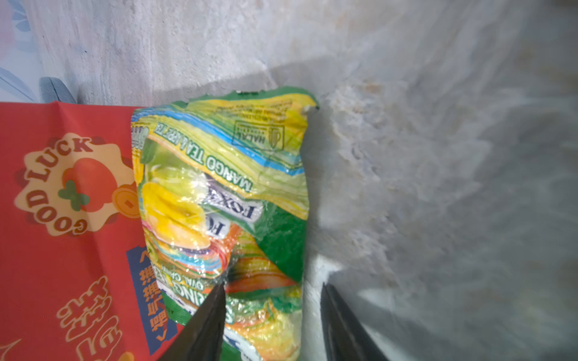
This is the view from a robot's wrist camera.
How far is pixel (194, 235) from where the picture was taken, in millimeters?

96 mm

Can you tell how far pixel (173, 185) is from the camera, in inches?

3.7 in

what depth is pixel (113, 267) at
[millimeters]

143 mm

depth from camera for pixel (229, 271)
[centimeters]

9.2 cm

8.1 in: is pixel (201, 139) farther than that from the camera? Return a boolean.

false

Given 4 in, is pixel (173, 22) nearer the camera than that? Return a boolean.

false

